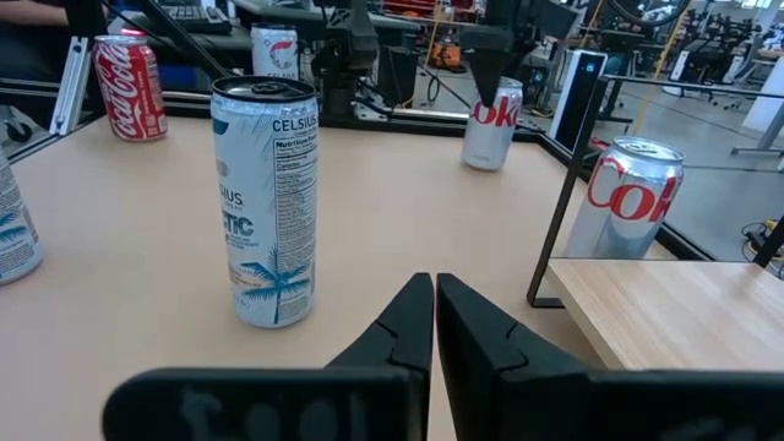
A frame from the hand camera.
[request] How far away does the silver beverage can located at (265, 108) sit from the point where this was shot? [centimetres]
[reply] 19.8 centimetres
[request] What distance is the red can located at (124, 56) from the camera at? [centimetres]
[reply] 51.0 centimetres
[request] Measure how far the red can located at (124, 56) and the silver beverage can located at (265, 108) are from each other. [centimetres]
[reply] 45.5 centimetres
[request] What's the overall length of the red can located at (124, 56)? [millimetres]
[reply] 136 millimetres
